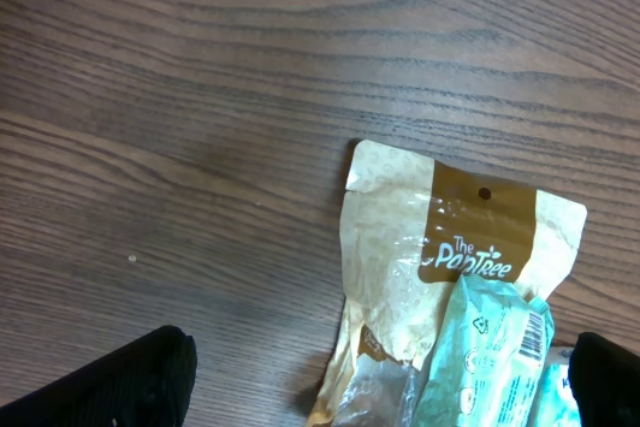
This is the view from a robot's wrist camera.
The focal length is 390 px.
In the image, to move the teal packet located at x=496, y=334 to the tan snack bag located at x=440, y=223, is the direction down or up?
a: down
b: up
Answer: b
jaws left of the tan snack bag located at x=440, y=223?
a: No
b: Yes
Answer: b
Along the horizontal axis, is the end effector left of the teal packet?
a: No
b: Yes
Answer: b
